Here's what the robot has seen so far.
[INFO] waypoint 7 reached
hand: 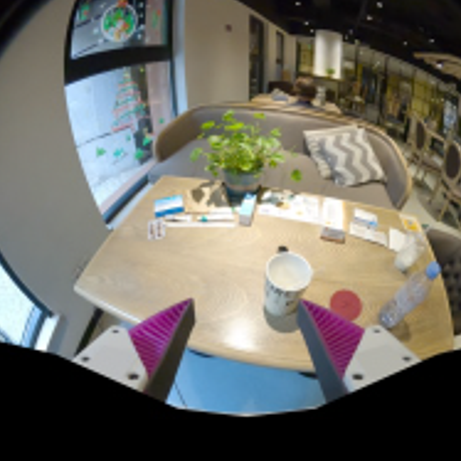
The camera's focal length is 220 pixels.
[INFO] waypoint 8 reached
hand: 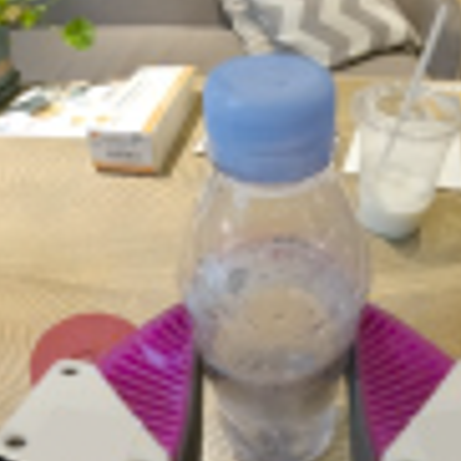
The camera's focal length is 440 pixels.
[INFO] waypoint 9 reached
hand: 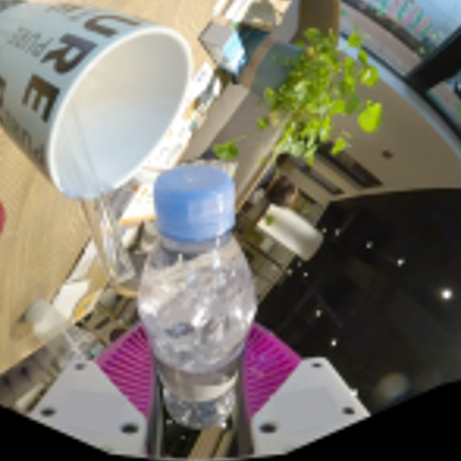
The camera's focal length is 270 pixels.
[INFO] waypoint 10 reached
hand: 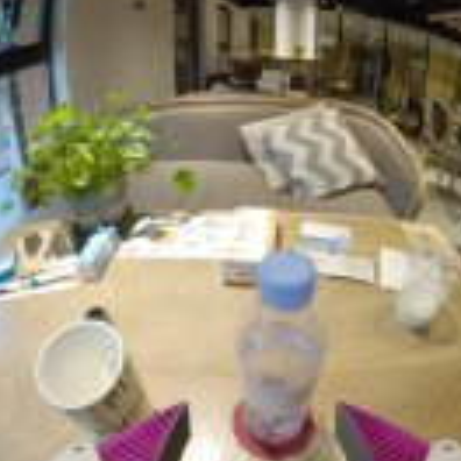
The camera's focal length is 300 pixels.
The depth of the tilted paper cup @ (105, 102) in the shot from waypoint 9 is 134 millimeters.
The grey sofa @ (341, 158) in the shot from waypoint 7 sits 1215 millimeters from the camera.
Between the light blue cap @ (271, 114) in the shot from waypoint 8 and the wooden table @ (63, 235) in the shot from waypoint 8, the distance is 343 millimeters.
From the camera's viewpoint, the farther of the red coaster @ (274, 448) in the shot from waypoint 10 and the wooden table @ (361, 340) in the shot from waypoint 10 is the wooden table.
